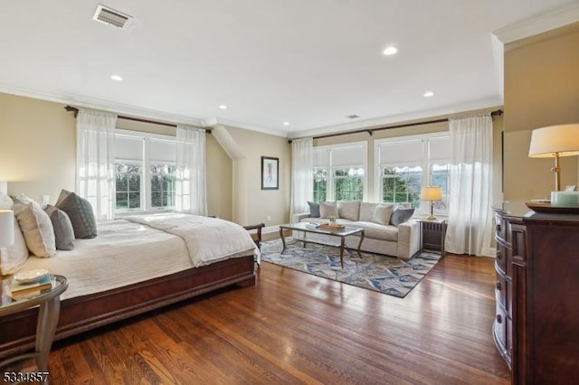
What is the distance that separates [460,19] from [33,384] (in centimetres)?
406

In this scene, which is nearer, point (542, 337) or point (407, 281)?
point (542, 337)

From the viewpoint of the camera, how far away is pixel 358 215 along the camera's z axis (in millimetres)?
5836

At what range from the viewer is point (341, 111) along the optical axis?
534 centimetres

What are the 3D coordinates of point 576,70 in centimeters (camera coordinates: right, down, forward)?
(242, -103, 235)

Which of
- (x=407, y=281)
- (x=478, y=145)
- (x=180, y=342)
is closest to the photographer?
(x=180, y=342)

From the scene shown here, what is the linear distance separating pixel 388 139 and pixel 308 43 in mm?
3659

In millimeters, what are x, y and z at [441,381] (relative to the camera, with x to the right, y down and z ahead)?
(951, 1183, 1745)

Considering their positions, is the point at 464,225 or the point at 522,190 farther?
the point at 464,225

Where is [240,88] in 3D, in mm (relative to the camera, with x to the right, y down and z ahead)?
(-715, -1516, 4059)

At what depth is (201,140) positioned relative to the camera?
602cm

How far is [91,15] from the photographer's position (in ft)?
7.57

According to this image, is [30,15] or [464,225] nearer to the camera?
[30,15]

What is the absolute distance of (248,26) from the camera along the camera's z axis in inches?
97.7

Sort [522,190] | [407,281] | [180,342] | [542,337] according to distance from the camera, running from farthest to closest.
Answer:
[407,281]
[522,190]
[180,342]
[542,337]

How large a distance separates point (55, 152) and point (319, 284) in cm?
444

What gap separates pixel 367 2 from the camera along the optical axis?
2.15m

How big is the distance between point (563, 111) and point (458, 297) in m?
2.02

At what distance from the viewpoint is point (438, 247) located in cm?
510

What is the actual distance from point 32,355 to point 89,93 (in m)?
3.81

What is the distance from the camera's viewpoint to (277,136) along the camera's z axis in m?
7.23

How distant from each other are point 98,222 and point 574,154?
5.19 meters

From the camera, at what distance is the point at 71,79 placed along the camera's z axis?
3658 mm
